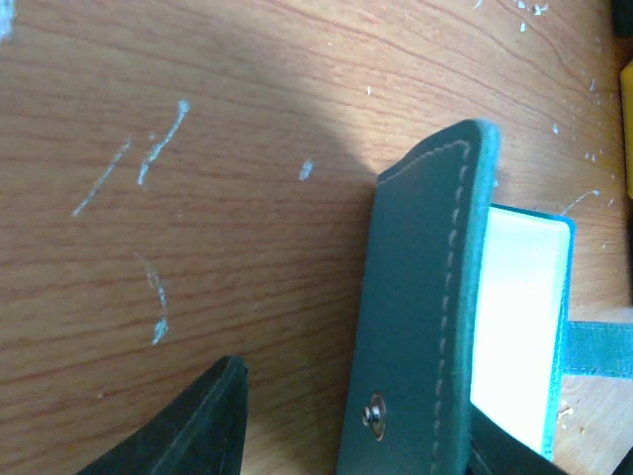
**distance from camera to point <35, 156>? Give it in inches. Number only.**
2.7

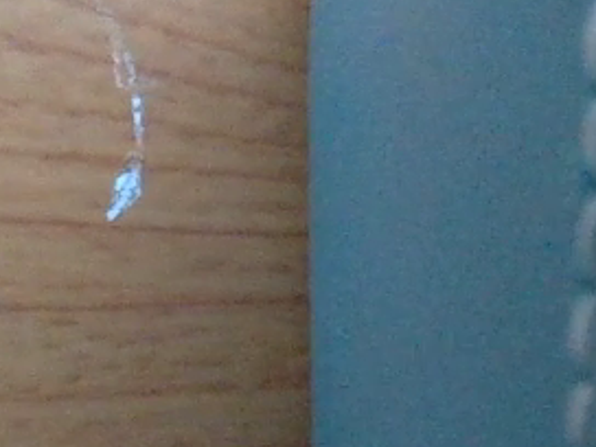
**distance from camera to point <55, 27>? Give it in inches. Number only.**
3.2

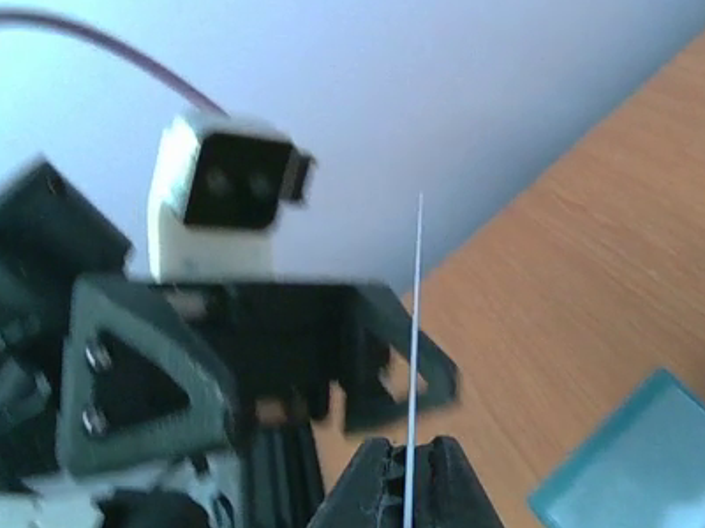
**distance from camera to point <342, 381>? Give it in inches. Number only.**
11.9

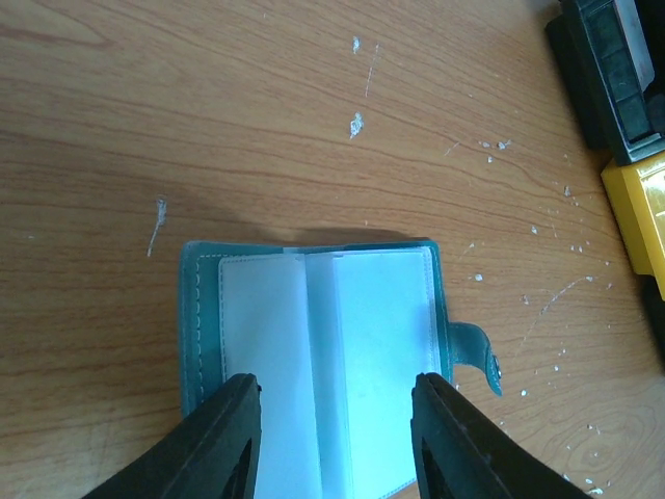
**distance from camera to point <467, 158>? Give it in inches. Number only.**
8.9

